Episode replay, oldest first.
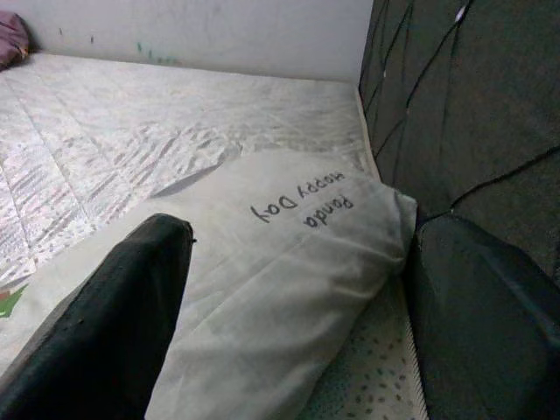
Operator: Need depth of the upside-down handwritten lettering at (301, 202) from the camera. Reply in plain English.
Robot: I'd say 16.8 in.
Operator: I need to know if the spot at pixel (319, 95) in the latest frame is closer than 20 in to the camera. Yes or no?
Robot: No
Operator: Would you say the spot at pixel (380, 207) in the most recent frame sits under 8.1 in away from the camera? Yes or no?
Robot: No
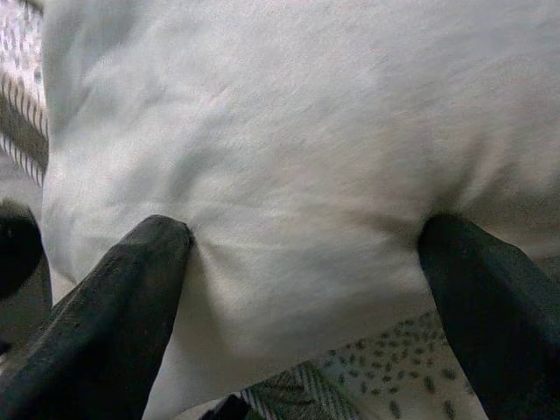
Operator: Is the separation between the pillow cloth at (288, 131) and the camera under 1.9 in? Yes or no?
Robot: No
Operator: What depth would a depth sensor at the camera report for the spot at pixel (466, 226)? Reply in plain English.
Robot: Looks like 3.3 in.
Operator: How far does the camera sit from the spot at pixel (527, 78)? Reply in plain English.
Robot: About 3.0 in.
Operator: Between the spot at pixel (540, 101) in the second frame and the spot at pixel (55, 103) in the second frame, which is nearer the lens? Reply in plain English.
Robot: The spot at pixel (540, 101) in the second frame is closest.
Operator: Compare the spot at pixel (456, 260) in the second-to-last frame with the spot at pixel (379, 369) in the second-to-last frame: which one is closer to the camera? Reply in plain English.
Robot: It's the spot at pixel (456, 260) in the second-to-last frame.
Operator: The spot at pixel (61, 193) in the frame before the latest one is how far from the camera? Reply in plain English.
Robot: I'd say 27.1 in.
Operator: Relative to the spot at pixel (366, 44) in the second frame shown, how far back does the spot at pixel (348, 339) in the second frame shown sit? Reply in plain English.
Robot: Roughly 0.9 in.
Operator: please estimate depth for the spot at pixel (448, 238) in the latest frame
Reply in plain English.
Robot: About 3.3 in.
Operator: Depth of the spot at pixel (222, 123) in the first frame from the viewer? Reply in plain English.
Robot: Looks like 38.1 in.
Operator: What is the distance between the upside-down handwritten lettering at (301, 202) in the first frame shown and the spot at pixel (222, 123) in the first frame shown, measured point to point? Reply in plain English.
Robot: Estimated: 24.1 in.
